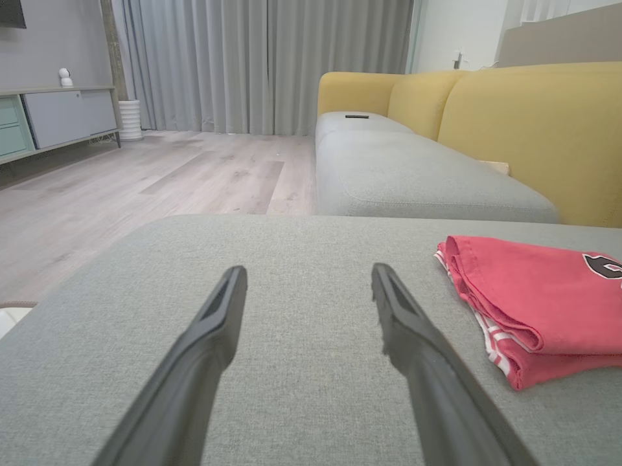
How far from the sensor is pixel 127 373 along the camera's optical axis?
23.4 cm

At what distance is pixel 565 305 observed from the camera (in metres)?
0.27

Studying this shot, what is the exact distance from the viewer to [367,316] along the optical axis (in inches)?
11.51

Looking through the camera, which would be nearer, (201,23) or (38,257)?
(38,257)

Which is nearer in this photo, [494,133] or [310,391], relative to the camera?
[310,391]

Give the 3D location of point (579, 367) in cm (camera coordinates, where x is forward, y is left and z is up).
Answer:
(23.8, -21.1, -10.6)

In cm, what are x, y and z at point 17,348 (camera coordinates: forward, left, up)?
(26.4, 26.2, -10.3)

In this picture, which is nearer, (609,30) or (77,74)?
(609,30)

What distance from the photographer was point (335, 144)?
1.35m

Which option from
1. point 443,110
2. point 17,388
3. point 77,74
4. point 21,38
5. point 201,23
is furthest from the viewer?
point 201,23

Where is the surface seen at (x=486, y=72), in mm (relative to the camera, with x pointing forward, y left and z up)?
(1359, -749, 688)

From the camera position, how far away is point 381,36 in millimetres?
3454

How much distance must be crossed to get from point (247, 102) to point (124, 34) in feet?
4.78

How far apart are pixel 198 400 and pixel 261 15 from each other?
4.08 m

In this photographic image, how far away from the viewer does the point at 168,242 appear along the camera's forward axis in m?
0.43

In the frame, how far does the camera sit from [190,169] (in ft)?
7.28

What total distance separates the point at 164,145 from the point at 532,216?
3.02m

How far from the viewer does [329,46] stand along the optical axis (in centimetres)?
349.7

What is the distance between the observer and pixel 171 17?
337.6 centimetres

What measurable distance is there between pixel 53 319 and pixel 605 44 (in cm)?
164.4

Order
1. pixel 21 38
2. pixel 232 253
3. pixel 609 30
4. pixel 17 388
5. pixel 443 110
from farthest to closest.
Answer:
pixel 21 38 → pixel 443 110 → pixel 609 30 → pixel 232 253 → pixel 17 388

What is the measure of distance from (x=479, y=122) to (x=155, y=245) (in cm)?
131.4

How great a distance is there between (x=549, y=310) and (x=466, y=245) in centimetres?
9.7
